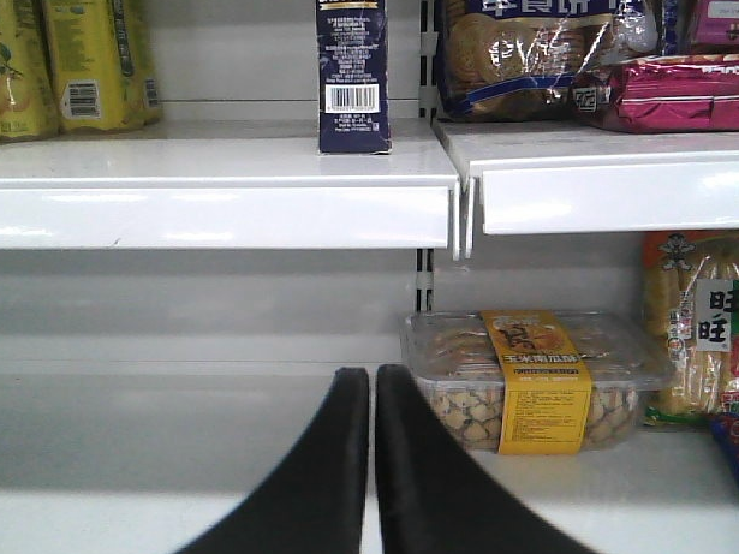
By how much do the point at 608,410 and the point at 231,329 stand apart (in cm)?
40.8

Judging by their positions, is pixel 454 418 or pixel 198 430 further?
pixel 198 430

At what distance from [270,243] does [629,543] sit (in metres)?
0.374

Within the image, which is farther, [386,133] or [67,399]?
[67,399]

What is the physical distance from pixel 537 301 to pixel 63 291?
21.18 inches

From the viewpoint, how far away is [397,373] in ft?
0.374

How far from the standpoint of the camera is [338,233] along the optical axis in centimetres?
27.6

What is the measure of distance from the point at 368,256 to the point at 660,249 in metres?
0.295

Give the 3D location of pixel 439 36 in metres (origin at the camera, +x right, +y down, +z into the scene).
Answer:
(0.062, -0.213, 0.521)

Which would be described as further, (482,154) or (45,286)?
(45,286)

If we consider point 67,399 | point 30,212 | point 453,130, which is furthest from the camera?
point 67,399

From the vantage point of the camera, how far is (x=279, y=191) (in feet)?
0.906

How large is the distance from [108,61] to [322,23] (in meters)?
0.249

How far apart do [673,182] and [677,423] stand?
0.414 meters

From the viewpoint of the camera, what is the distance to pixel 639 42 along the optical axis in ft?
1.552

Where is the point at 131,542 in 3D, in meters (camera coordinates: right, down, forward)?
(-0.187, 0.209, 0.475)

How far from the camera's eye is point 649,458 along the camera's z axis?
550 millimetres

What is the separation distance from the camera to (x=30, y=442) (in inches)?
23.65

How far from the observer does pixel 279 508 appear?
0.231 ft

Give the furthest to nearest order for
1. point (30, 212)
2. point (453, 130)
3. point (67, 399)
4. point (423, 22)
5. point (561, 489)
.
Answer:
point (67, 399) → point (423, 22) → point (561, 489) → point (453, 130) → point (30, 212)

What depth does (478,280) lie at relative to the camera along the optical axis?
654 mm

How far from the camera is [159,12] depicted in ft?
1.890

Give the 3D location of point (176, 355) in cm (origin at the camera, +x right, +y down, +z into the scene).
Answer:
(-22.8, 9.2, 70.4)
